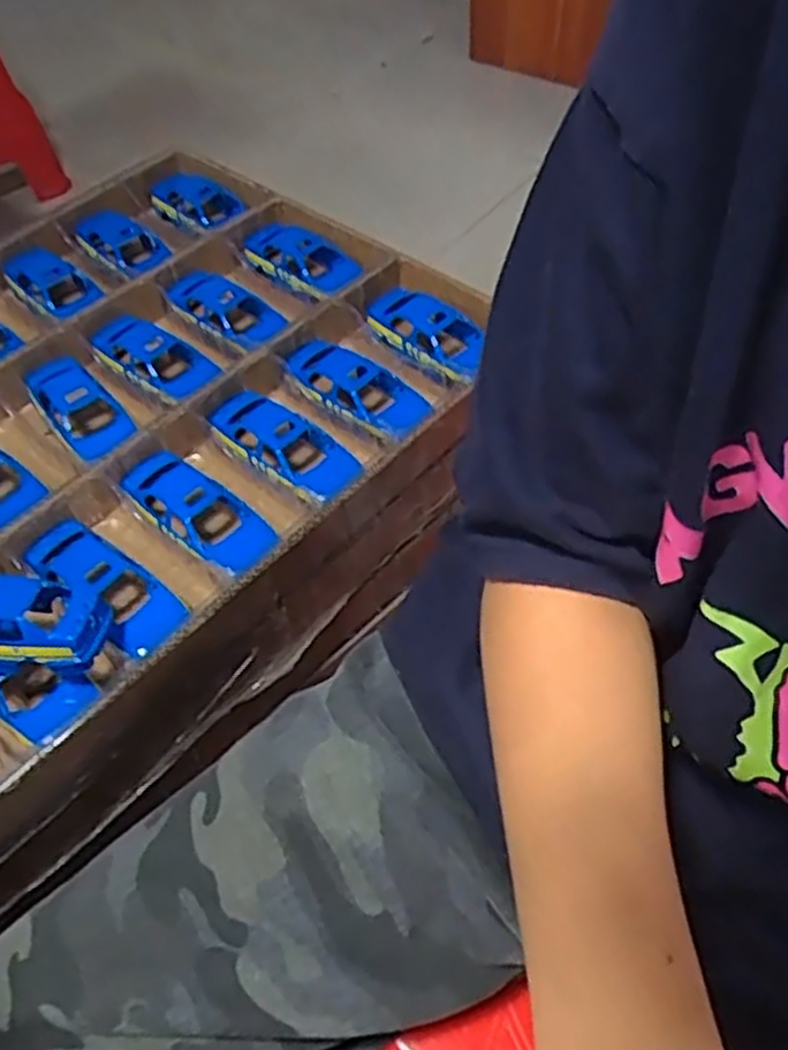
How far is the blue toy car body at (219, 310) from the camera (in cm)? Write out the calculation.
Opposite edges: (176, 281), (273, 337)
Actual size ≈ 9.4 cm
Size in pixels = √((273 − 176)² + (337 − 281)²) = 112 px
Focal length ≈ 850 px
Distance from the camera = focal length × actual size ÷ size in pixels = 850 × 9.4 ÷ 112 = 71.3 cm
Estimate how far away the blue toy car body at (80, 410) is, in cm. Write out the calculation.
Opposite edges: (39, 366), (114, 449)
Actual size ≈ 8.5 cm
Size in pixels = √((114 − 39)² + (449 − 366)²) = 112 px
Distance from the camera = focal length × actual size ÷ size in pixels = 850 × 8.5 ÷ 112 = 64.5 cm
